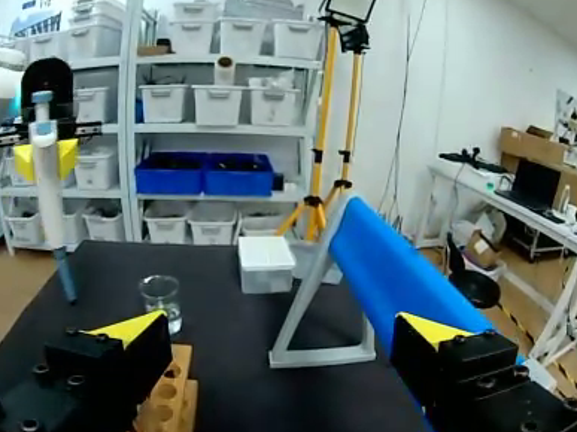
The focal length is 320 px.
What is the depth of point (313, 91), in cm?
215.2
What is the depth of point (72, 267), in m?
0.60
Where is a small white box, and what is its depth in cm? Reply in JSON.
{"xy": [215, 103], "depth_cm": 166.4}
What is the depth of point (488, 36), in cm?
231.9
